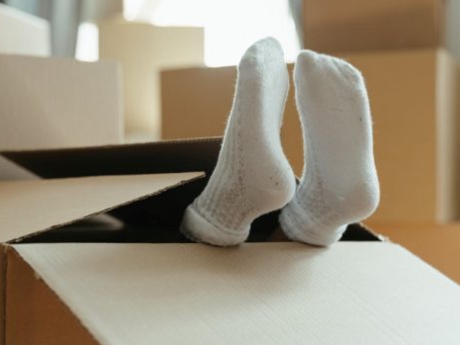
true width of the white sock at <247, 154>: 0.09 metres
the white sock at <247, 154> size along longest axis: 0.28 metres
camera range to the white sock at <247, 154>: 1.72 metres
